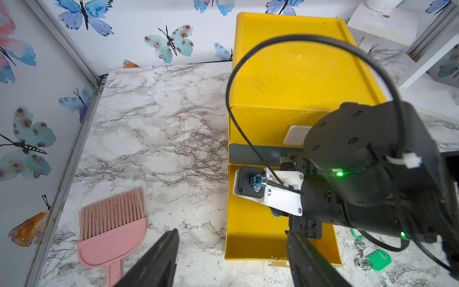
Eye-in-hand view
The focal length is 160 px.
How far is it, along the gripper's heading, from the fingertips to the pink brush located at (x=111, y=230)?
14.4 cm.
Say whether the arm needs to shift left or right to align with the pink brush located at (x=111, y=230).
Left.
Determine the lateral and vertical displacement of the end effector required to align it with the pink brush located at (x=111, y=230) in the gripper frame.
Left 23.1 cm and down 18.7 cm.
